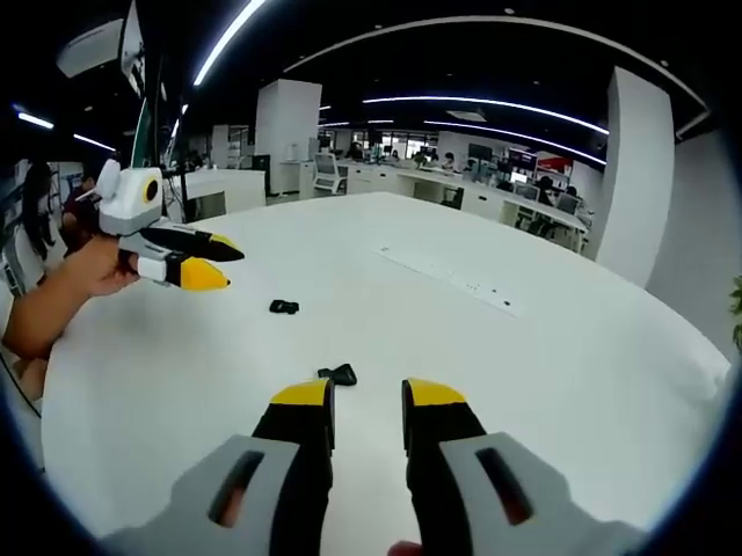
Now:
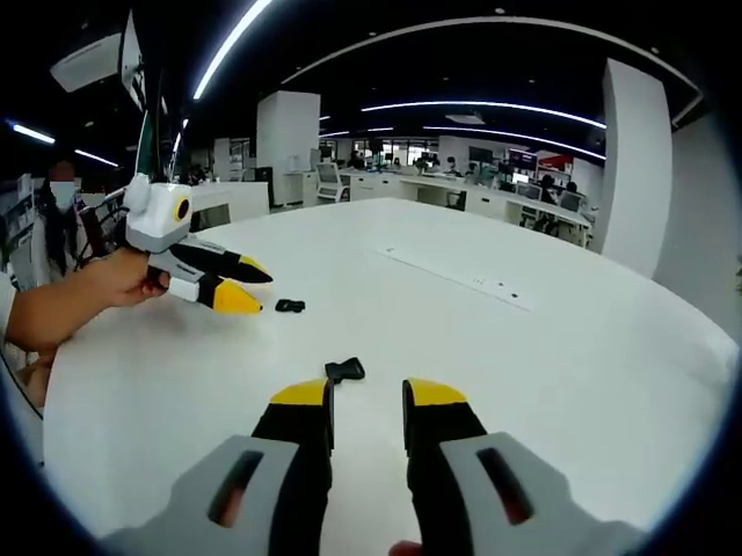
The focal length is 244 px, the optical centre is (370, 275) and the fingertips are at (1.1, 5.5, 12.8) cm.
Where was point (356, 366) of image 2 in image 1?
[348, 373]
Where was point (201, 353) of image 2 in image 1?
[194, 354]
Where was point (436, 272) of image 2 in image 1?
[430, 275]
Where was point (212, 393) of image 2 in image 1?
[207, 395]
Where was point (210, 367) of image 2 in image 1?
[203, 370]
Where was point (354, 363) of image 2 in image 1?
[346, 369]
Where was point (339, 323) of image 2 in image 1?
[332, 326]
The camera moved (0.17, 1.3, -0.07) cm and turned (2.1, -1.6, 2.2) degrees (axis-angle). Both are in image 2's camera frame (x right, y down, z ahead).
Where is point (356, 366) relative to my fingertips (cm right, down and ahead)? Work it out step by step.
Match in image 1: (348, 373)
Lens distortion: small
Corrected for the turn = (348, 373) rotated by (-2.1, 1.6, -2.2) degrees = (359, 384)
Parallax in y = 384 − 366 = 18 px
Pixels from centre = 384 − 275 = 109 px
Depth = (focal length × move down − pixels from centre × move ahead) / parallax = (244 × 1.3 − 109 × (-0.07)) / 18 = (317.2 − (-7.63)) / 18 = 324.83 / 18 = 18.0 cm
Right of the camera ≈ -1.1 cm
Down from the camera ≈ 7.2 cm
Offset = (right, down, depth) − fingertips = (-1.1, 7.2, 18.0) − (1.1, 5.5, 12.8) = (-2.2, 1.7, 5.2) cm
If I closed now, would that point be between the fingertips? no
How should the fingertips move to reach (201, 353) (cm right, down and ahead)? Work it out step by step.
Match in image 1: (194, 354)
Lens distortion: too large to triangulate
Depth ≈ 18.2 cm
Right of the camera ≈ -16.2 cm
Down from the camera ≈ 7.5 cm
Offset = (right, down, depth) − fingertips = (-16.2, 7.5, 18.2) − (1.1, 5.5, 12.8) = (-17.3, 2.0, 5.4) cm
If I closed now, would that point be between the fingertips? no
